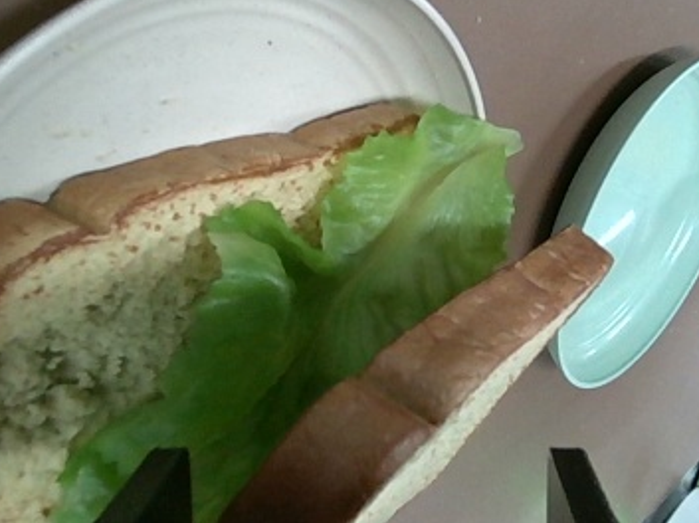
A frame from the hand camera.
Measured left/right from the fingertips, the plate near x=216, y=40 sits 4.1 centimetres left.
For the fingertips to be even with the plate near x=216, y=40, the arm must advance 4.1 centimetres.
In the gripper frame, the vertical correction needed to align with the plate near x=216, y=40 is 9.7 centimetres up.
